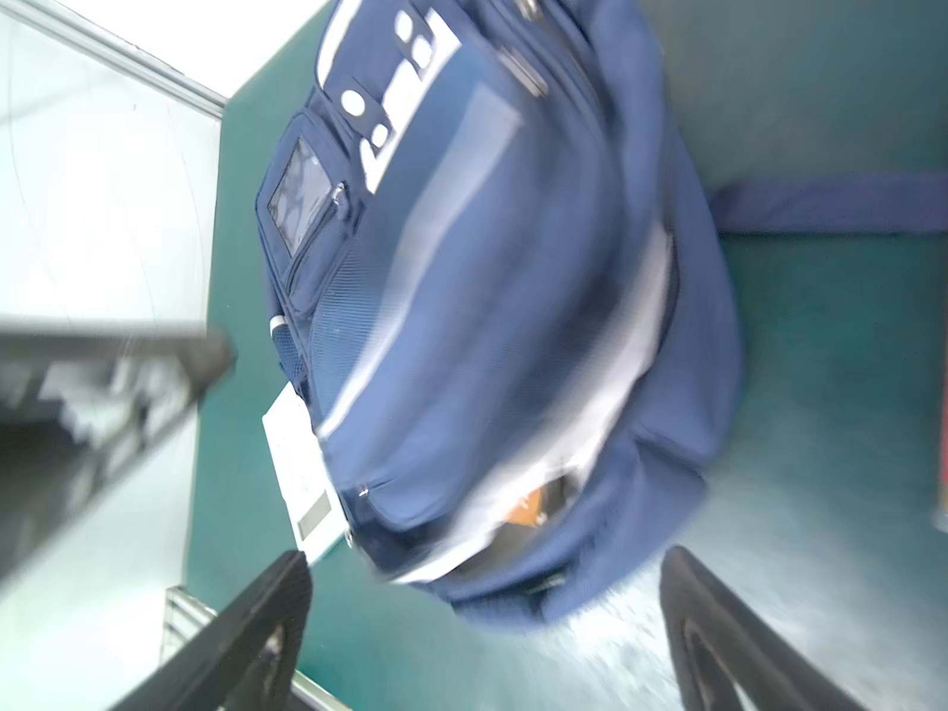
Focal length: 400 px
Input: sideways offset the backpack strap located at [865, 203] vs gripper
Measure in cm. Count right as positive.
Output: 18.1
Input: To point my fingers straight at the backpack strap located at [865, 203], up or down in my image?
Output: up
